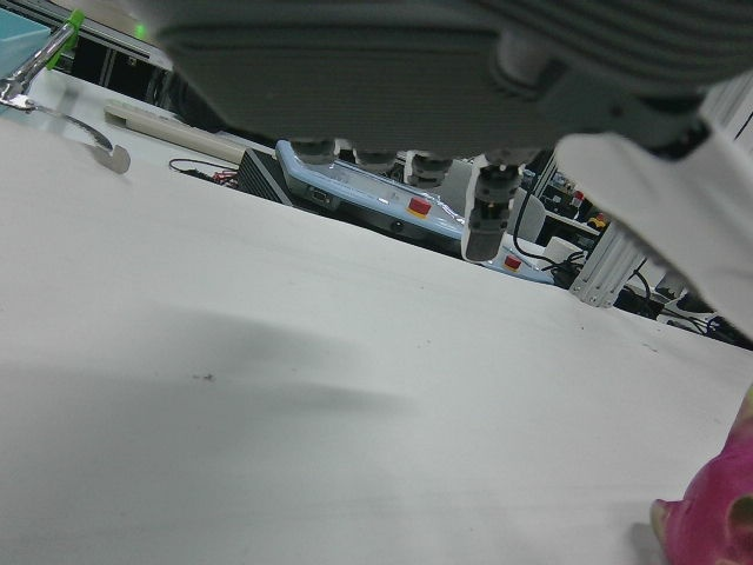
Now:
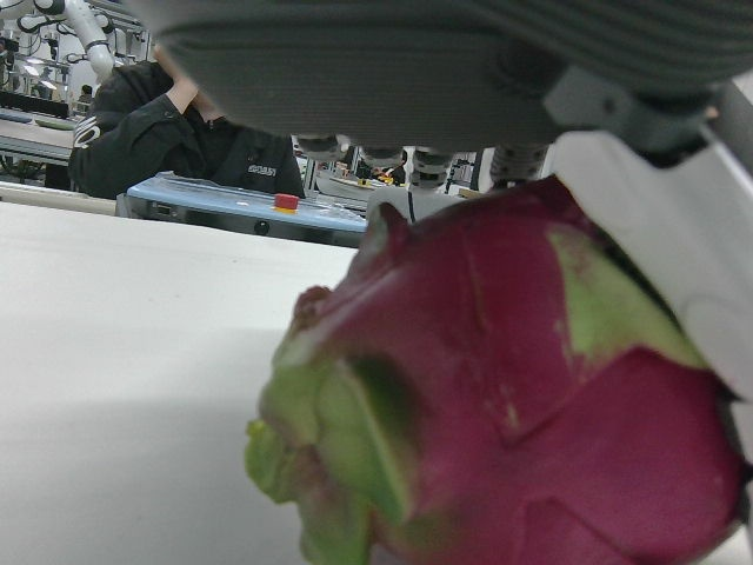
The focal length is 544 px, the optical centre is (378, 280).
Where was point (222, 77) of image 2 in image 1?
on the gripper
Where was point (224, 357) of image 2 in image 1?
[491, 414]
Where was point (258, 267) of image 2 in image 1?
[433, 292]
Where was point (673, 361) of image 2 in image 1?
out of view
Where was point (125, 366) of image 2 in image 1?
[452, 422]
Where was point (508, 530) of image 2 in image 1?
out of view
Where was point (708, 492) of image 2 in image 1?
out of view
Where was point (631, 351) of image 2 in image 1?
out of view
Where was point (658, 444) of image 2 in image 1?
out of view
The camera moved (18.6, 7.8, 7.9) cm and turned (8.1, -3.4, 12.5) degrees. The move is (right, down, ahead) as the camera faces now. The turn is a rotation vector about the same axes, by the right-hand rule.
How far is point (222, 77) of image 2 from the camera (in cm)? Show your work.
Match in image 1: it moves with the camera, so can't triangulate
Estimated depth ≈ 7.9 cm
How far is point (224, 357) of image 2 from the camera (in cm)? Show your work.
Match in image 1: (491, 414)
Lens distortion: small
Corrected for the turn = (491, 414) rotated by (-8.1, 3.4, -12.5) degrees = (567, 468)
Disparity in x = 567 − 224 = 343 px
Pixels from centre = 567 − 378 = 189 px
Depth = (focal length × move right − pixels from centre × move ahead) / disparity = (544 × 18.6 − 189 × 7.9) / 343 = (10118.4 − 1493.1) / 343 = 8625.3 / 343 = 25.1 cm
